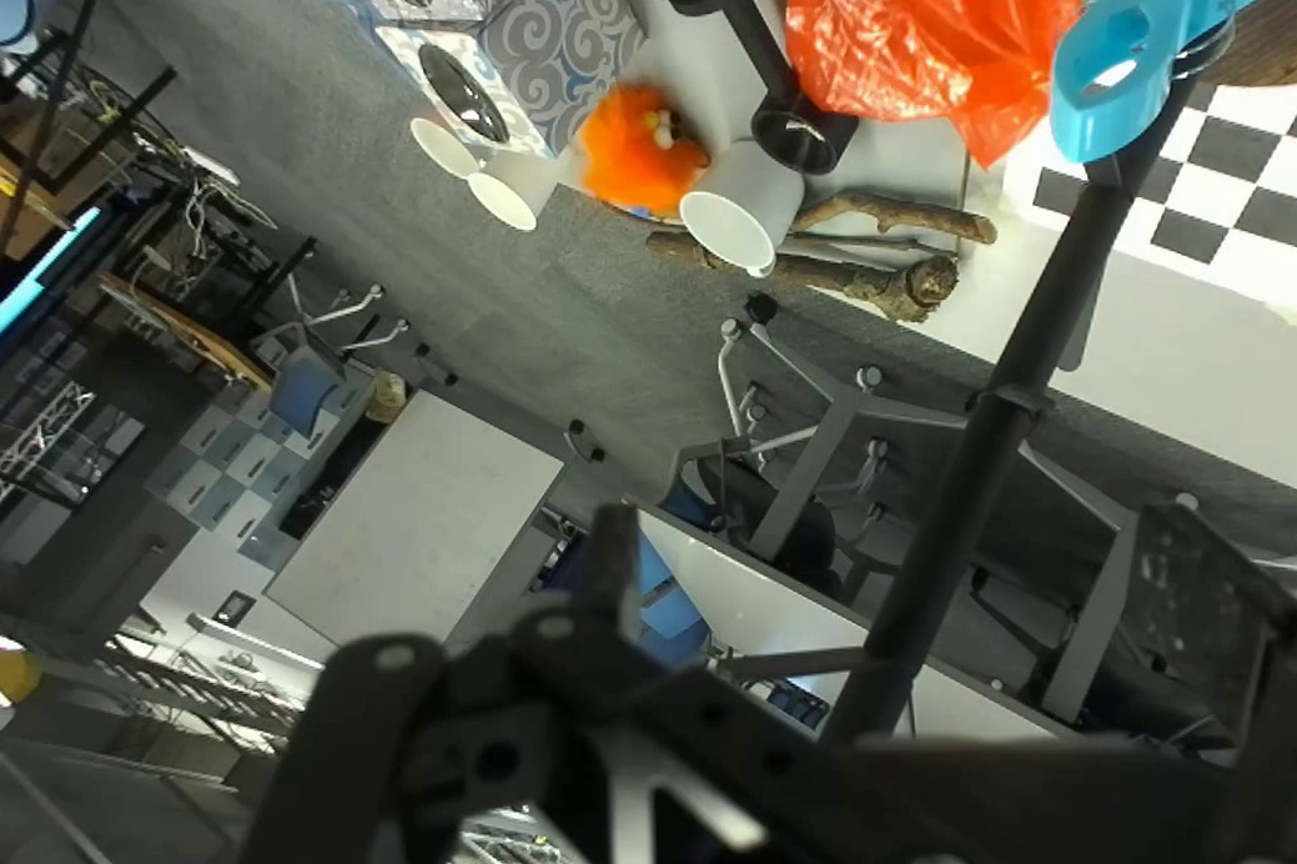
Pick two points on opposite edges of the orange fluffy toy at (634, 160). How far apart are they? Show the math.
True size ~ 9.4 cm
Opposite edges: (607, 201), (669, 109)
Apparent size = sqrt((669 - 607)**2 + (201 - 109)**2) = 111 px
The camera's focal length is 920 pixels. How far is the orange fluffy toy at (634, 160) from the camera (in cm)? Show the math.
Depth = focal length * true size / apparent size = 920 * 9.4 / 111 = 77.9 cm
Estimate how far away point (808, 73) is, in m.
0.608
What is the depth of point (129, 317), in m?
5.666
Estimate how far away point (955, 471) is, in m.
0.313
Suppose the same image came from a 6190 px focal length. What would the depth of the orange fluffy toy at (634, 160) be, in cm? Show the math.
Depth = focal length * true size / apparent size = 6190 * 9.4 / 111 = 524.2 cm
